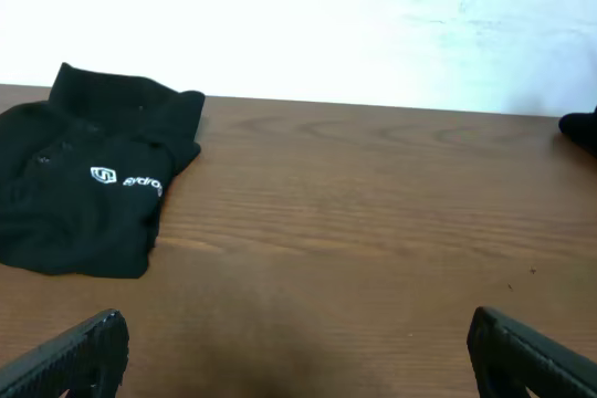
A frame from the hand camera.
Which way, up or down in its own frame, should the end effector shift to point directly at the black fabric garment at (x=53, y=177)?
down
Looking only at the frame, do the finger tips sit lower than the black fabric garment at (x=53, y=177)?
Yes.
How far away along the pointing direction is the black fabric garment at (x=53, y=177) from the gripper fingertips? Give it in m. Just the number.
0.228
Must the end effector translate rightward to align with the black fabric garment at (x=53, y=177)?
No.
